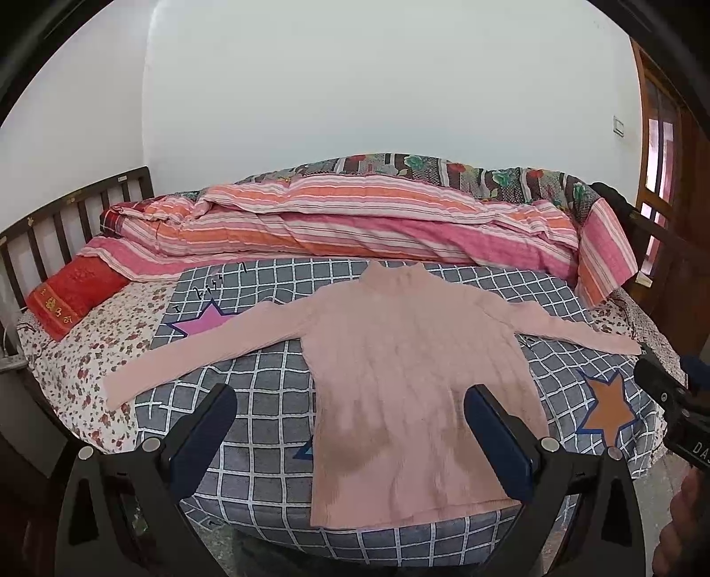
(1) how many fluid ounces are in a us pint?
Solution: there are 16 us fluid ounces in a us pint.
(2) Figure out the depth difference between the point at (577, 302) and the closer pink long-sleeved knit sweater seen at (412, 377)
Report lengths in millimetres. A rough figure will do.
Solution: Around 146 millimeters deeper.
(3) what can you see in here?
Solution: a bed, sweater, checked blanket, striped quilt, cushion, wall, door and grippers
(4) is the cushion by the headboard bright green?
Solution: no, it's red
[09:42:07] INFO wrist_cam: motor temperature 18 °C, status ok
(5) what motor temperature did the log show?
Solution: 18 °C
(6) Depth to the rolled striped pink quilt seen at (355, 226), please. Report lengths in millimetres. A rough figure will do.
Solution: The camera is 636 millimeters from the rolled striped pink quilt seen at (355, 226).
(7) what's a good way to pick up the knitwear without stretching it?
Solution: support the body with both grippers
